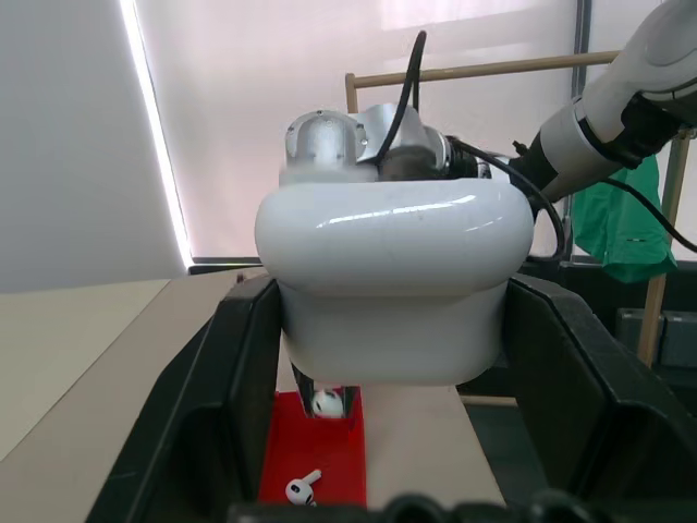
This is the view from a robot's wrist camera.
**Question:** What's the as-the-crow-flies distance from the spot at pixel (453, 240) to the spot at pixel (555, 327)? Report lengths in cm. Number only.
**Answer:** 2

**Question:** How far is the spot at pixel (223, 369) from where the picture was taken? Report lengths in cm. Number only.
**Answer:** 6

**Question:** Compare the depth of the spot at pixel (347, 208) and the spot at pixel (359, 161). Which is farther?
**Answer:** spot at pixel (359, 161)

